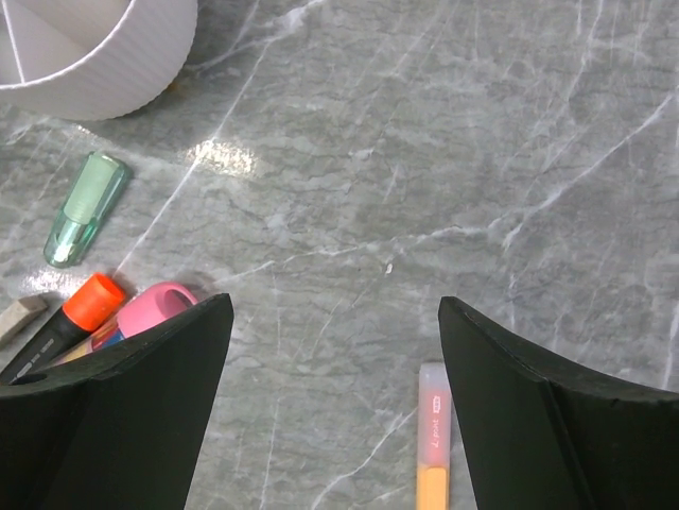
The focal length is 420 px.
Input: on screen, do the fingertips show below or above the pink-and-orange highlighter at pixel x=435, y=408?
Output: above
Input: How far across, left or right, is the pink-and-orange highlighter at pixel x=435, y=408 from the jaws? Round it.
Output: 0.07 m to the right
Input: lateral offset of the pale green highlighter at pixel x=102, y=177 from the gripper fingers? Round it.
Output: 0.16 m to the left
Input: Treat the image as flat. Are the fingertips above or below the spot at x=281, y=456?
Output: above
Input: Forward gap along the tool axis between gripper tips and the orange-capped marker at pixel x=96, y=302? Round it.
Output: 0.07 m
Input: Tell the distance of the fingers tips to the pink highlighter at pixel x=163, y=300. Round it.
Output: 0.16 m
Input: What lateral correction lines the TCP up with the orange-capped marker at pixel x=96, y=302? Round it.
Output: 0.17 m to the left
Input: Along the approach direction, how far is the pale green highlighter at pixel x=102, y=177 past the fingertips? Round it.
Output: 0.13 m
